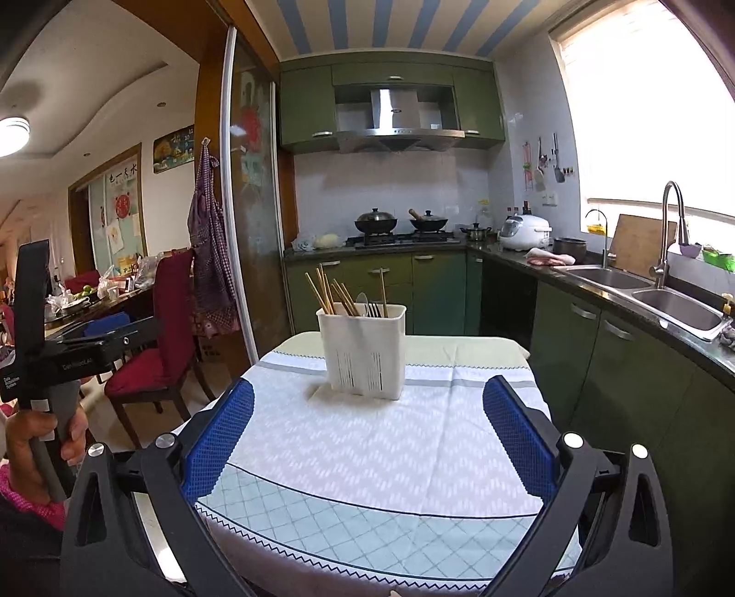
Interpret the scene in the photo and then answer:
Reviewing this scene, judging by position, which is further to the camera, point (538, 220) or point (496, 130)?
point (496, 130)

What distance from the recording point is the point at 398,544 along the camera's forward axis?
218 mm

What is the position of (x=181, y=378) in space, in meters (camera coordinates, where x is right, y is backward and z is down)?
(-0.902, -1.151, 0.369)

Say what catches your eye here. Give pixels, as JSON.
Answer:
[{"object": "fork", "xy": [374, 309]}]

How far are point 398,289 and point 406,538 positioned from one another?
5.911 ft

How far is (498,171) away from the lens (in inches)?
80.21

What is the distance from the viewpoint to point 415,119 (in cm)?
183.5

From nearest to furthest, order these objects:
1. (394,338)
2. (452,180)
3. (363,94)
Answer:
(394,338) → (363,94) → (452,180)

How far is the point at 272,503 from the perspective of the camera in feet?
0.906

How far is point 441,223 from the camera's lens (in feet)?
6.728

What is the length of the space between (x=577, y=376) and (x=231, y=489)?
106.5 cm

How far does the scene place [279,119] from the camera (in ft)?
5.685

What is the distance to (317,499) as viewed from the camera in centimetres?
28.5

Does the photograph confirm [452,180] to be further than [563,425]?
Yes

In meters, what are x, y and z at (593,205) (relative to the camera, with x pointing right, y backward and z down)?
(1.318, -1.155, -0.563)

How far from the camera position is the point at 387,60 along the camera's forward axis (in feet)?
5.206

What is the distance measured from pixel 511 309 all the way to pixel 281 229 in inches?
61.94

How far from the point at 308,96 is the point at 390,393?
2.146 meters
